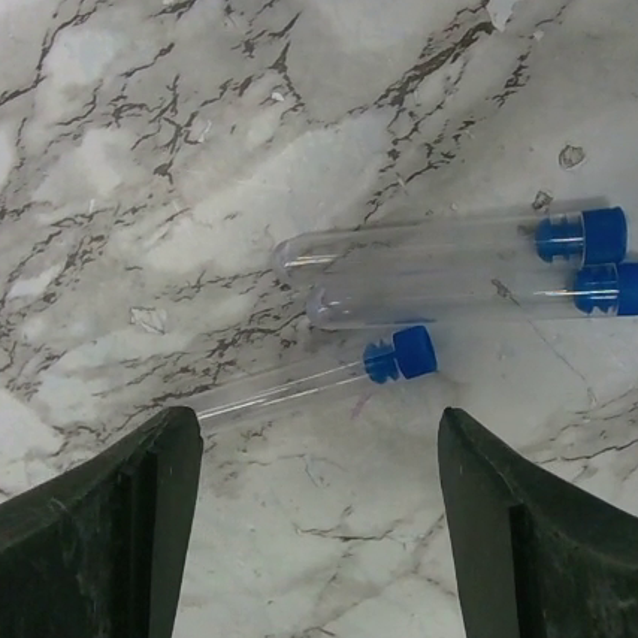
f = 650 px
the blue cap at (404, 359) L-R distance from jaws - right 22 mm
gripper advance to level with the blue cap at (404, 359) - 22 mm
